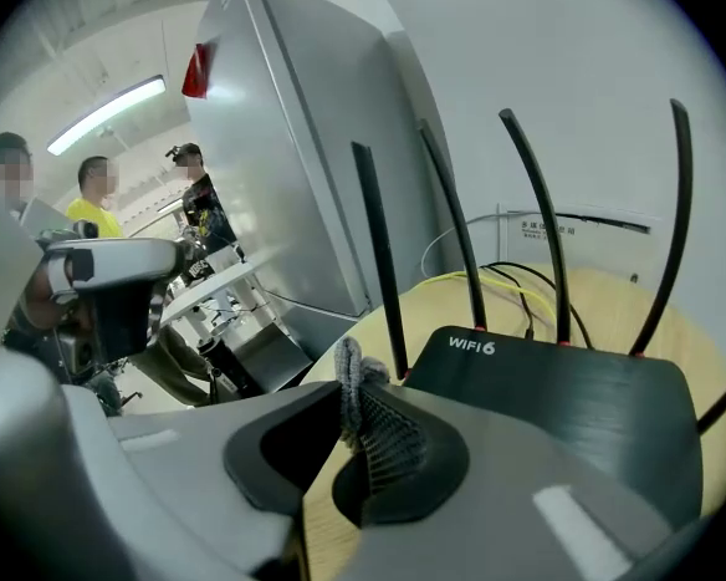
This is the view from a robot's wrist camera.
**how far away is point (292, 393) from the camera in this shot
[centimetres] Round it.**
8 centimetres.

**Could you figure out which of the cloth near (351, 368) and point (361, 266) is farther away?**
Point (361, 266).

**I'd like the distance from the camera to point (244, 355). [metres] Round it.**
0.66 metres.

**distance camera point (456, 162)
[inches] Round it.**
13 inches.

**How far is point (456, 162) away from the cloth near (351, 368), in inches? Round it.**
18 inches.

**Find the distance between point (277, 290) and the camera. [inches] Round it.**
22 inches.

